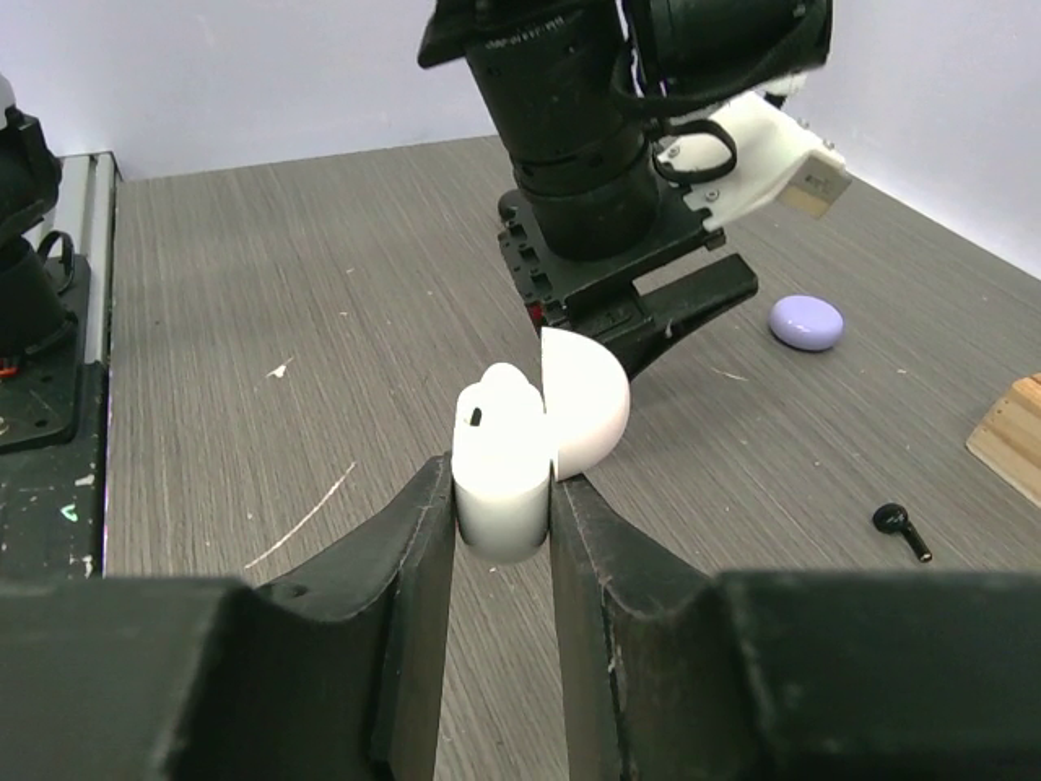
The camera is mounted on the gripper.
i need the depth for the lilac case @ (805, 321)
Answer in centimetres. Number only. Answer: 43.7
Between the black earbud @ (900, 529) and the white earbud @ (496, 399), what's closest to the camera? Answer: white earbud
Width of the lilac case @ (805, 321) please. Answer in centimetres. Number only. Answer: 4.8
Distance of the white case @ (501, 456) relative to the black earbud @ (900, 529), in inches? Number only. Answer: 11.6
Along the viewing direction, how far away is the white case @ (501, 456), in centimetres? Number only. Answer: 12.7
